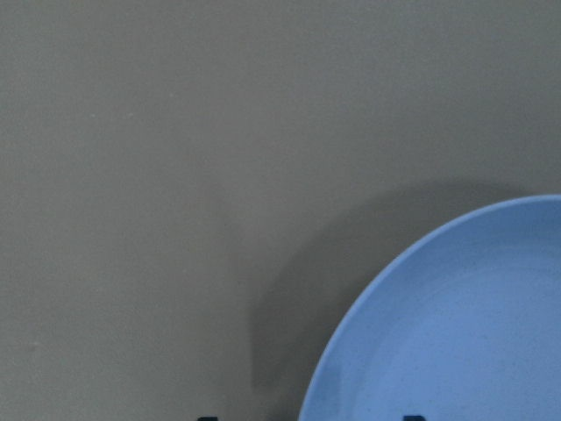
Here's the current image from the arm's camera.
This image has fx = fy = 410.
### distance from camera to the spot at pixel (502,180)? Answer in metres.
around 0.19 m

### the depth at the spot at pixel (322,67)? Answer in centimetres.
around 19 cm

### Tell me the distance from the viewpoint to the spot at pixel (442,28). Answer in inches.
around 8 in

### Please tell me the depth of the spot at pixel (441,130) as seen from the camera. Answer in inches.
around 8 in

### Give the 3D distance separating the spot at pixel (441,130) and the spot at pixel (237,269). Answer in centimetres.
around 11 cm

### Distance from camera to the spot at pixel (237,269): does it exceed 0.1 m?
yes

